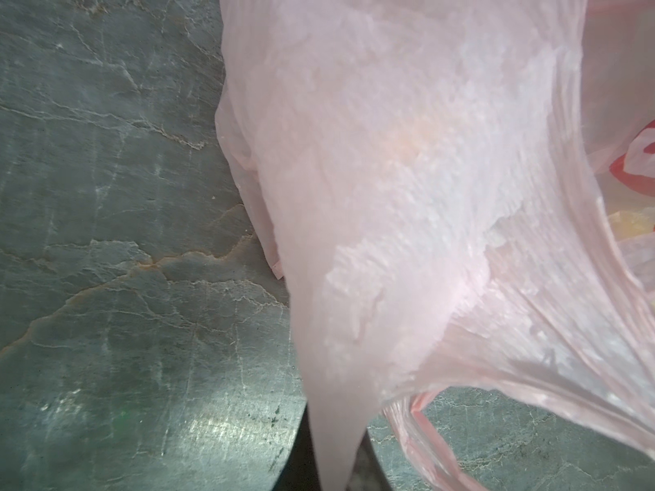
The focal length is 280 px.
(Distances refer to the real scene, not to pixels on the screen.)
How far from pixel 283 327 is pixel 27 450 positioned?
0.115 m

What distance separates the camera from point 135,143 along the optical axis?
0.480 ft

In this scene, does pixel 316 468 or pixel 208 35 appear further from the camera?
pixel 208 35

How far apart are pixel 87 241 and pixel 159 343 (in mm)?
58

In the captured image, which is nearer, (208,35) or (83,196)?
(83,196)

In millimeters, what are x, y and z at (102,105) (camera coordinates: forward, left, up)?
(142, 116, 68)

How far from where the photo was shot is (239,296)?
0.162m

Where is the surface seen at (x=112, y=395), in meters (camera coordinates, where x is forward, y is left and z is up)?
(0.134, 0.101, -0.066)

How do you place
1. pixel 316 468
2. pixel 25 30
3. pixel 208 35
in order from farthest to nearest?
pixel 208 35
pixel 25 30
pixel 316 468

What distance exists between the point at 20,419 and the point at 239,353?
8.9 centimetres

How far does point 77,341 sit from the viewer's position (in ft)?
0.428

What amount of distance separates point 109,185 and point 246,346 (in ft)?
0.349

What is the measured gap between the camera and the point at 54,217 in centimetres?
13.0

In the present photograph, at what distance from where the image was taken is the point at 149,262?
145 mm

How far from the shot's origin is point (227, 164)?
0.541 feet

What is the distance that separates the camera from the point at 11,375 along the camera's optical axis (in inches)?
4.75

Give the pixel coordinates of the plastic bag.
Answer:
(408, 191)

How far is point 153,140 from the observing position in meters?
0.150
